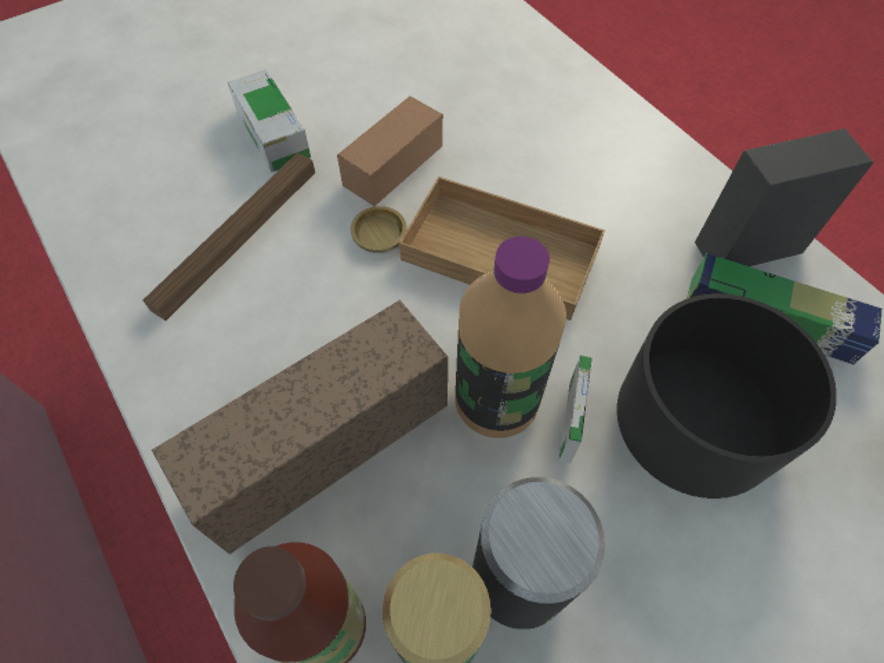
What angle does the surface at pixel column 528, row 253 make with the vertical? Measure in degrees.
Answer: about 90°
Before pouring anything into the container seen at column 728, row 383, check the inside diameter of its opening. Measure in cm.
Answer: about 11.9 cm
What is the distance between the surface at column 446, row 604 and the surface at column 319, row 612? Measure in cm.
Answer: about 6.2 cm
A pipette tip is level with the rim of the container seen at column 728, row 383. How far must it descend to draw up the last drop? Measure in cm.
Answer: about 7.7 cm
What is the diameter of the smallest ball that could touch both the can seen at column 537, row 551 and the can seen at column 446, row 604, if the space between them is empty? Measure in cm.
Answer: about 0.8 cm
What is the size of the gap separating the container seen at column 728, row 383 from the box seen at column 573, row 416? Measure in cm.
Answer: about 2.9 cm
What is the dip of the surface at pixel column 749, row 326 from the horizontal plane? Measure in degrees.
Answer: about 90°
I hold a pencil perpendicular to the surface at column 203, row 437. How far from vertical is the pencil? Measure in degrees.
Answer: about 0°
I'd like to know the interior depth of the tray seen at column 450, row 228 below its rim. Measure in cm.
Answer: about 2.2 cm
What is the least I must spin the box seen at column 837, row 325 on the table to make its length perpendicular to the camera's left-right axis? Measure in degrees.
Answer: about 67°
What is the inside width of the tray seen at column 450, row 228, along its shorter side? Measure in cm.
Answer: about 8.2 cm
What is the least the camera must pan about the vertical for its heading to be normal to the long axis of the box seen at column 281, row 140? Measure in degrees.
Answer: about 61°
